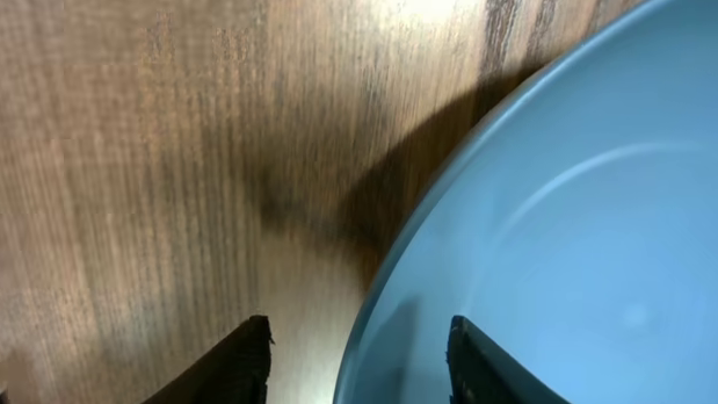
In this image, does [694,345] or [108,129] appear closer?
[108,129]

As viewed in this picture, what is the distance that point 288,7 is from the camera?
0.096 metres

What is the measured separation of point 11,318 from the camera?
119 millimetres

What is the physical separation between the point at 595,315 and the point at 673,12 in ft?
0.285

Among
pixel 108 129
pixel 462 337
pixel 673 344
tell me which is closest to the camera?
pixel 462 337

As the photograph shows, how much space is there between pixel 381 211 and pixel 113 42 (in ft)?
0.279

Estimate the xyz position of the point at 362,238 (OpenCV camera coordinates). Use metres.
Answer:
(0.001, 0.011, 0.116)

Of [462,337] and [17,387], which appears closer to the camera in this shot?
[462,337]

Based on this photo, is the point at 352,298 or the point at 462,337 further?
the point at 352,298

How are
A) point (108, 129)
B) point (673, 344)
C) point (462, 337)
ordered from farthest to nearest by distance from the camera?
point (673, 344)
point (108, 129)
point (462, 337)

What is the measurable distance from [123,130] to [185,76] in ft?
0.077

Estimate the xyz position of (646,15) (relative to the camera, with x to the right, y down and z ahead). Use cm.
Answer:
(6.6, -4.3, 8.5)

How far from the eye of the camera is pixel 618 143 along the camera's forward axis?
0.331 ft

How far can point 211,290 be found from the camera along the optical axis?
119 millimetres

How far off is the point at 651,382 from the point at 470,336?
9.8 centimetres

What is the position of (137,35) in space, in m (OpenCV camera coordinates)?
(-0.057, -0.043, 0.097)

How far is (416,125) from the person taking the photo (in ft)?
0.350

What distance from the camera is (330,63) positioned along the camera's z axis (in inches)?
3.97

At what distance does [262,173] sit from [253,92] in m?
0.023

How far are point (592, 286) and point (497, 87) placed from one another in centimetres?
6.8

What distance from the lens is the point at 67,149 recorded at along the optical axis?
105mm

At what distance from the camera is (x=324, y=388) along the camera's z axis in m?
0.132

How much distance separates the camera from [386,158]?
0.358ft
